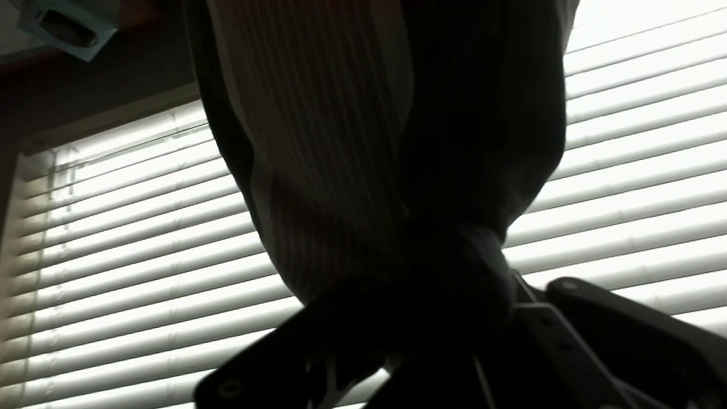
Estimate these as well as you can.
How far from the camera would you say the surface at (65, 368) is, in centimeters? 74.6
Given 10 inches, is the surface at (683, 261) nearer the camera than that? Nope.
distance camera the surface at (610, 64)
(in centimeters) 70.7
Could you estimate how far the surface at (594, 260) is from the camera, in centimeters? 59.9
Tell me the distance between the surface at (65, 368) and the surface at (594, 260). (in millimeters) 904
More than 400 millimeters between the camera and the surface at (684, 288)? Yep.
